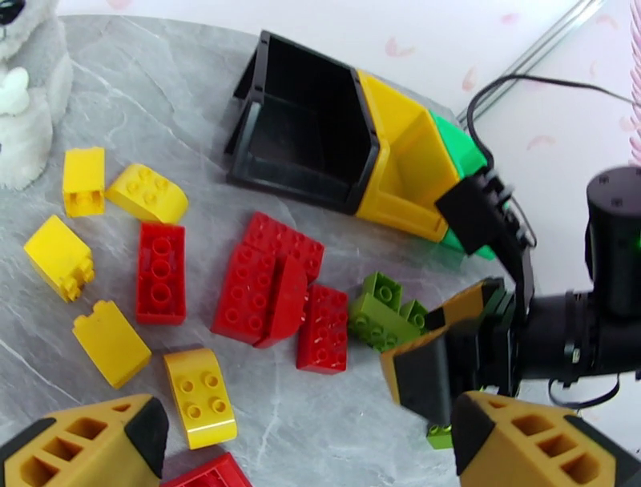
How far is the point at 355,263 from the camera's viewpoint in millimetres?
315

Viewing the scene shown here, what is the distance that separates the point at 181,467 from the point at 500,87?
87.6 centimetres

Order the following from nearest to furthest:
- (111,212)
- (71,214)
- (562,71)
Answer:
(71,214)
(111,212)
(562,71)

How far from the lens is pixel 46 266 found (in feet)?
0.489

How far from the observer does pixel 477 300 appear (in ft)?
0.794

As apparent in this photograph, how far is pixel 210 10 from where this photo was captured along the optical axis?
1.224ft

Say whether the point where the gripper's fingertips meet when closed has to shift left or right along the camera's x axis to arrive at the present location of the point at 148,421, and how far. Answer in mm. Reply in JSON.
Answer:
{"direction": "left", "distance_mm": 49}

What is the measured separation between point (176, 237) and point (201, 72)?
0.236 meters

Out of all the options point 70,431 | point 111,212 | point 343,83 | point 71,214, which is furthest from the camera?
point 343,83

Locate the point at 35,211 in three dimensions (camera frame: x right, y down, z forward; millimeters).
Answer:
(-204, -29, 182)

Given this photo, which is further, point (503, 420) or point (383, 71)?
point (383, 71)

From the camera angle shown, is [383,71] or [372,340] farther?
[383,71]

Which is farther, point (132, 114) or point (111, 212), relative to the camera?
point (132, 114)

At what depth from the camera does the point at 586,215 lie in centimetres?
50.7

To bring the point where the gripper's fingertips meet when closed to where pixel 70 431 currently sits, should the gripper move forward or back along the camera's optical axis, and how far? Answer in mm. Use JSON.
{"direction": "back", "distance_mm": 32}

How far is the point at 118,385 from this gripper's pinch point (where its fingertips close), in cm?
13.3

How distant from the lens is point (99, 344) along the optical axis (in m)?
0.150

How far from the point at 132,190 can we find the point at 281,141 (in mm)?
175

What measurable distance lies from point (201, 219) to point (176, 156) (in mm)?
67

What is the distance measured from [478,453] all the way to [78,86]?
398 mm

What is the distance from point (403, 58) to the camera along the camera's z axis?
1.796ft

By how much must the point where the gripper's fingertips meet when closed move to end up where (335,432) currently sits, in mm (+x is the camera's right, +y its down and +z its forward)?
(16, 89, 136)

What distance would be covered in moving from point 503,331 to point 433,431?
15.8 cm

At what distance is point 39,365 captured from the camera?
0.475ft

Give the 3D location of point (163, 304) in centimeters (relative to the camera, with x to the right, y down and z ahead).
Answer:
(-8.9, 3.3, 19.0)

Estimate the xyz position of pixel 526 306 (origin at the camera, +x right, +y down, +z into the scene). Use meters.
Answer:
(0.129, 0.033, 0.167)

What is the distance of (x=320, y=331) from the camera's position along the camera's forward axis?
0.237 meters
